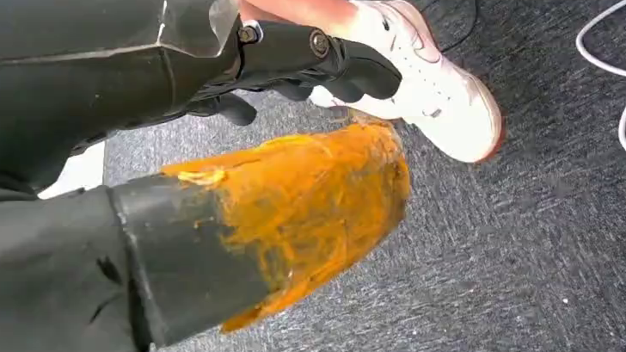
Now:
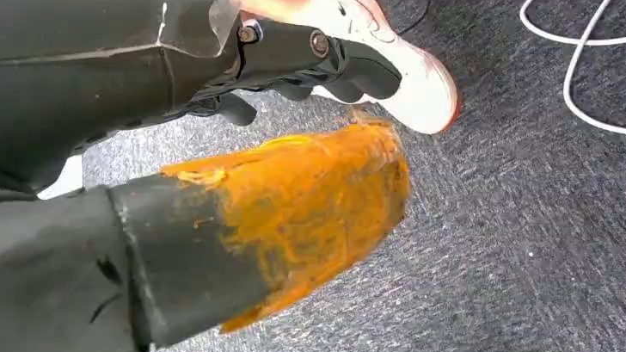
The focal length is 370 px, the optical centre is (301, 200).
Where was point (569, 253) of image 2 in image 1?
[610, 305]
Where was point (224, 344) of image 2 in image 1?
[230, 351]
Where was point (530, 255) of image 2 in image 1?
[565, 301]
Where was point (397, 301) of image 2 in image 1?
[414, 331]
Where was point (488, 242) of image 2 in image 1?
[519, 281]
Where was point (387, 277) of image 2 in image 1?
[405, 304]
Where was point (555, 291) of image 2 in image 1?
[589, 344]
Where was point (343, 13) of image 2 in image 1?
[387, 28]
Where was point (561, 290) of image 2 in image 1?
[597, 344]
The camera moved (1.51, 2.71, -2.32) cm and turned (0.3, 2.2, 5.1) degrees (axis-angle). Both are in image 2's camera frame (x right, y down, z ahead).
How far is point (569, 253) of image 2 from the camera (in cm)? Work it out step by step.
In image 1: (610, 305)
Lens distortion: small
With the camera's turn undone = (610, 305) rotated by (-0.3, -2.2, -5.1) degrees = (595, 277)
Disparity in x = 595 - 569 = 26 px
Pixels from centre = 595 - 301 = 294 px
Depth = (focal length · move right - pixels from centre · move ahead) / disparity = (370 · 1.51 - 294 · (-2.32)) / 26 = (558.7 - (-682.08)) / 26 = 1240.78 / 26 = 47.7 cm
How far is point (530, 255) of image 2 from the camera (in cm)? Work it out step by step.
In image 1: (565, 301)
Lens distortion: small
With the camera's turn undone = (565, 301) rotated by (-0.3, -2.2, -5.1) degrees = (552, 278)
Disparity in y = 278 - 255 = 23 px
Pixels from centre = 278 - 200 = 78 px
Depth = (focal length · move down - pixels from centre · move ahead) / disparity = (370 · 2.71 - 78 · (-2.32)) / 23 = (1002.7 - (-180.96)) / 23 = 1183.66 / 23 = 51.5 cm
